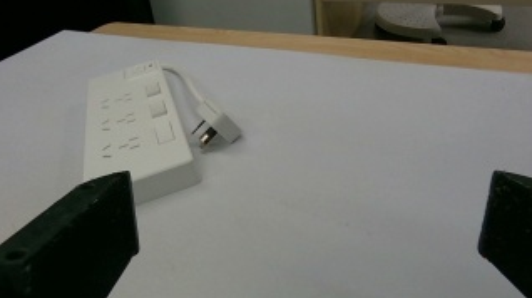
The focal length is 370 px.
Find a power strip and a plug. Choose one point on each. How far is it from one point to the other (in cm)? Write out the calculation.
Power strip: pixel (134, 136), depth ≈ 31.4 cm
Plug: pixel (221, 124), depth ≈ 30.9 cm
Gap across the image ≈ 7.7 cm
Depth gap = 31.4 − 30.9 = 0.5 cm
Distance = √(gap across the image² + depth gap²) = √(7.7² + 0.5²) = 7.7 cm
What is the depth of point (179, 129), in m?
0.312
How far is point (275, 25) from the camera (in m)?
1.603
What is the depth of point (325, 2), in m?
1.505
